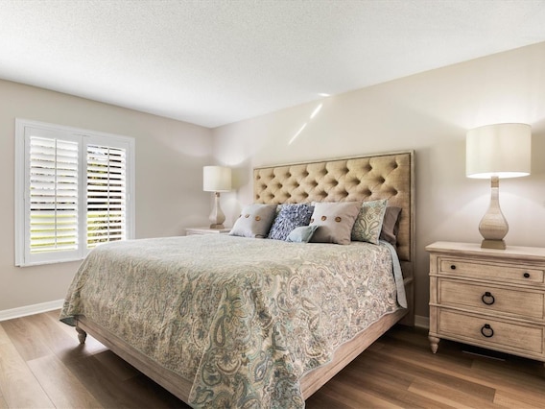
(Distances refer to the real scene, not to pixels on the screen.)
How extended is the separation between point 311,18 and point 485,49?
4.77ft

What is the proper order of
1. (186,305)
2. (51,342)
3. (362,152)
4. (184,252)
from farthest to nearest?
(362,152), (51,342), (184,252), (186,305)

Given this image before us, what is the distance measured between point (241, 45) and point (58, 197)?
97.9 inches

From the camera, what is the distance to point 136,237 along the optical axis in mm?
4001

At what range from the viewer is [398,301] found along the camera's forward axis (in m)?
2.46

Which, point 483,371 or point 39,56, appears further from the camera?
point 39,56

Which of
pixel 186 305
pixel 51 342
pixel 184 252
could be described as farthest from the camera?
pixel 51 342

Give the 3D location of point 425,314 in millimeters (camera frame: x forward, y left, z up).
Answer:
(2802, -1353, -971)

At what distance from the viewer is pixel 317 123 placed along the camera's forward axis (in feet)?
11.8

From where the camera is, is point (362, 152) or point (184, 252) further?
point (362, 152)

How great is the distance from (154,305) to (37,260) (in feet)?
7.66

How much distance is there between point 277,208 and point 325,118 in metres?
1.16

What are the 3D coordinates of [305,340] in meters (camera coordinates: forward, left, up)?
(1.50, -0.16, -0.64)

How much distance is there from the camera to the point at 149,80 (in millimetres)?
3031

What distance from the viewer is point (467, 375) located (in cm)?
200

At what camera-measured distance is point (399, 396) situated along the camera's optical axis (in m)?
1.78

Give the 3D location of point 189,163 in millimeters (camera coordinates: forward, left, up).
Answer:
(4610, 1214, 597)

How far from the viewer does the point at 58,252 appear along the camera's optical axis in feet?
10.9

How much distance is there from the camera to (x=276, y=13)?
201cm

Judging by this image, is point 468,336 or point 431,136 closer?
point 468,336

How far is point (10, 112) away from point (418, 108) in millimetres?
3890

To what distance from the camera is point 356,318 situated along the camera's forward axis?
6.34 feet

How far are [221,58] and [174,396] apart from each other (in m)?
2.43
